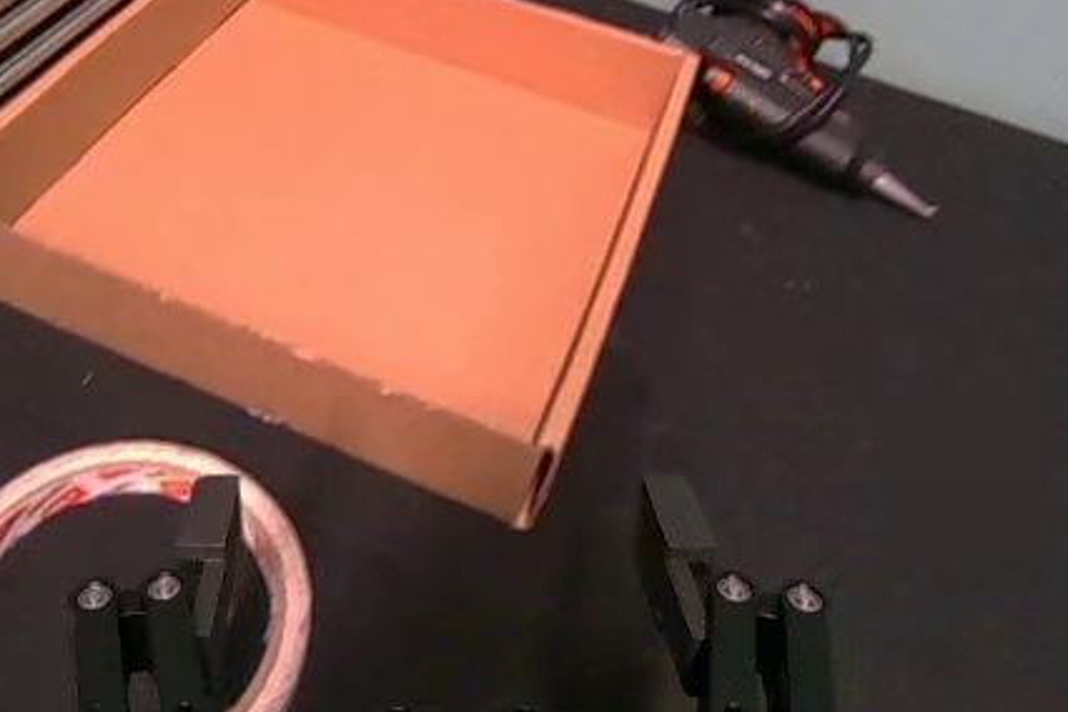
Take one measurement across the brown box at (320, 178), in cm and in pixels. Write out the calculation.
Physical size ≈ 20.0 cm
Edge pixels: (51, 72), (618, 295)
Size in the image = √((618 - 51)² + (295 - 72)²) = 609 px
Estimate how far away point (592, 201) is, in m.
0.369
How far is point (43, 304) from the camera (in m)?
0.299
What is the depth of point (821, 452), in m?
0.297
